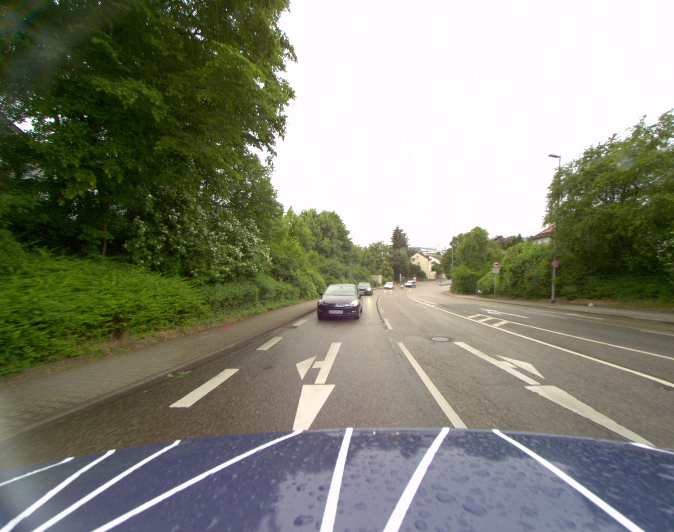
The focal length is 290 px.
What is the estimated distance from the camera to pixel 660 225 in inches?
499

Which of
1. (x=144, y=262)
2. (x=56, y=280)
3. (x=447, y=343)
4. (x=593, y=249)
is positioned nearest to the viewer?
(x=56, y=280)

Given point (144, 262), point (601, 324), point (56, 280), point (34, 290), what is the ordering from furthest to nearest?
point (601, 324)
point (144, 262)
point (56, 280)
point (34, 290)

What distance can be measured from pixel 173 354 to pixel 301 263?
16453 mm

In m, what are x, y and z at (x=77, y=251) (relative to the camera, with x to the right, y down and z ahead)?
(-8.05, -0.42, 9.37)

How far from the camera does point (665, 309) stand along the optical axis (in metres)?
12.2

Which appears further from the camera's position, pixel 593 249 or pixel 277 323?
pixel 593 249

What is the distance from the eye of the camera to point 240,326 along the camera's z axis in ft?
32.6

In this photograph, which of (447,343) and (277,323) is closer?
(447,343)

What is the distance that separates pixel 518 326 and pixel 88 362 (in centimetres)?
1175

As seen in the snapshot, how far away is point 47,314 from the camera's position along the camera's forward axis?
16.3 ft

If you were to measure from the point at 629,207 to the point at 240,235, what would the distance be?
18565mm

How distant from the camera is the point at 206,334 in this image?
28.3ft

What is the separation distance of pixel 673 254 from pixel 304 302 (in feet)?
62.0

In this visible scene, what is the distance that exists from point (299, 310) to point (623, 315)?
15134mm

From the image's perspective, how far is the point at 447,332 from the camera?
28.8 feet

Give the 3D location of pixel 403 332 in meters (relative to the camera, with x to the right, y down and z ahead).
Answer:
(2.17, 2.16, 8.93)

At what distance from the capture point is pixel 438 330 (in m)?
9.07

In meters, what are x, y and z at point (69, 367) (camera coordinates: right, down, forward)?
(-4.70, 1.81, 5.17)

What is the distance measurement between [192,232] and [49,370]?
5902mm

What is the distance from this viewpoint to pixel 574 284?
58.8 ft

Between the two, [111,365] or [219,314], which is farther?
[219,314]

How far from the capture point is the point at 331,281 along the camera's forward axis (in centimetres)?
3178
